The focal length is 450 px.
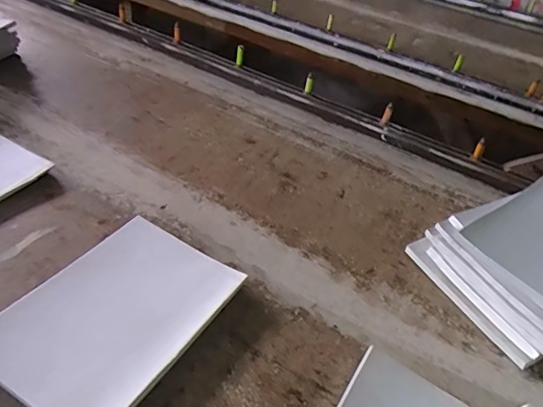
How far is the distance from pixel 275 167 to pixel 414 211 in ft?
0.86

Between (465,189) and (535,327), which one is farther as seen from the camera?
(465,189)

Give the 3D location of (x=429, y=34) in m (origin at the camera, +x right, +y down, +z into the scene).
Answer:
(0.536, -0.572, 1.552)

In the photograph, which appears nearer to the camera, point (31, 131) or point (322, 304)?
point (322, 304)

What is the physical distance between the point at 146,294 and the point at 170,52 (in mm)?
734

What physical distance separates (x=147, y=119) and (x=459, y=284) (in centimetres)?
66.3

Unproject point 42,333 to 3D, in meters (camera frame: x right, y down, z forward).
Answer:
(-0.269, 0.152, 0.518)

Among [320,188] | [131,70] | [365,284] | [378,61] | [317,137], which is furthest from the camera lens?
[378,61]

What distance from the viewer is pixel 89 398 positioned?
0.47 m

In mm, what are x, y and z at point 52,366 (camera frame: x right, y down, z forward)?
(-245, 183, 493)

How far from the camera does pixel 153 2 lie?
1963mm

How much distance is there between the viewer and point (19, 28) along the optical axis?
1.09 meters

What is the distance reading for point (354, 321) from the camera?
0.59m

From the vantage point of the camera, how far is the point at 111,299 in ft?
1.82

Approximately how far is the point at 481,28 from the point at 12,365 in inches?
69.32

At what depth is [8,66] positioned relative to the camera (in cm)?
106.6

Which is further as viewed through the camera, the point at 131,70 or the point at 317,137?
the point at 131,70

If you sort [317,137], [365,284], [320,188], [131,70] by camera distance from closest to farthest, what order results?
[365,284] < [320,188] < [317,137] < [131,70]

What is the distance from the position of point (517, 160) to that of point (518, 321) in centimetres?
79.1

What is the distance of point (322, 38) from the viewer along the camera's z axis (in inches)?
54.01

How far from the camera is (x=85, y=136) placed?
32.80 inches

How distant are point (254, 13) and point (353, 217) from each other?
964 millimetres

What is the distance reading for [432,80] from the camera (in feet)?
4.05
